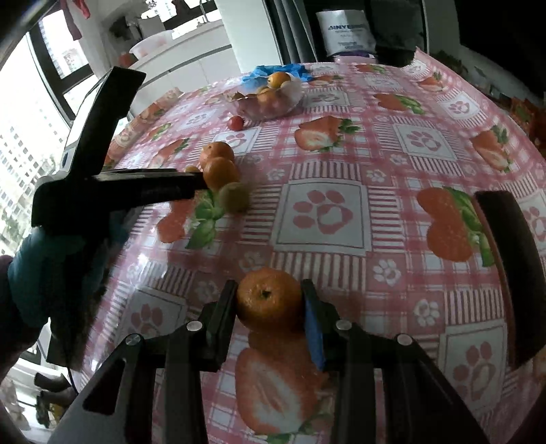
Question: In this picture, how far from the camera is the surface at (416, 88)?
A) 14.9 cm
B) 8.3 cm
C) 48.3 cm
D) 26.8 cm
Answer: D

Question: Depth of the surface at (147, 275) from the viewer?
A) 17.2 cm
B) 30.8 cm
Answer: A

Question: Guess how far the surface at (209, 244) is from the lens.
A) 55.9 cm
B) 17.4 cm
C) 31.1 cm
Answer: B

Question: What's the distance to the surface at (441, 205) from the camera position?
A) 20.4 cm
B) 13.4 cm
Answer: B

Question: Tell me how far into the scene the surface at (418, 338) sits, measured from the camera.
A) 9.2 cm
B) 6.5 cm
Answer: A

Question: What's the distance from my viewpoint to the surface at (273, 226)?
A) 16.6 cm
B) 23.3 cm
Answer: A

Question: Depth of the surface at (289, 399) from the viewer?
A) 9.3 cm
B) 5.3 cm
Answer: A

